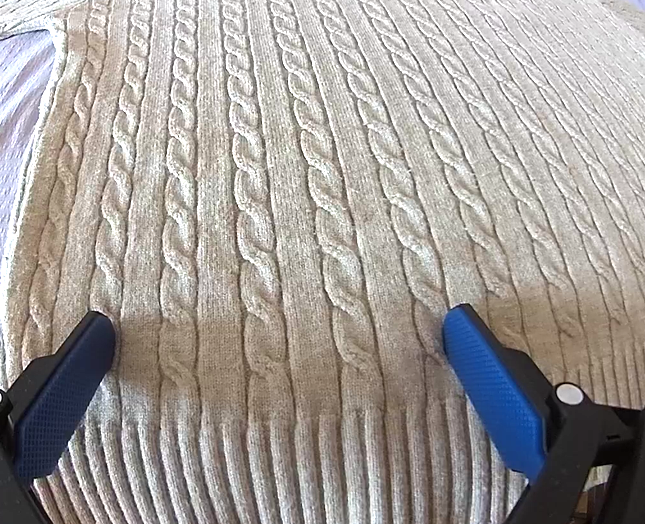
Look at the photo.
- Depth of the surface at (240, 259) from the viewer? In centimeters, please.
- Approx. 11.2 cm
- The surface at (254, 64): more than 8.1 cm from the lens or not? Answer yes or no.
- Yes
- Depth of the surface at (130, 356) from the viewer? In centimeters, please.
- Approx. 9.7 cm
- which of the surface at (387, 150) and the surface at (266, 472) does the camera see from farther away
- The surface at (387, 150)
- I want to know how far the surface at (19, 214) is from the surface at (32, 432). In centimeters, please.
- Approx. 8.9 cm
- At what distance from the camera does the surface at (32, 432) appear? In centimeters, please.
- Approx. 5.5 cm
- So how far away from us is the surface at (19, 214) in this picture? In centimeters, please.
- Approx. 10.8 cm
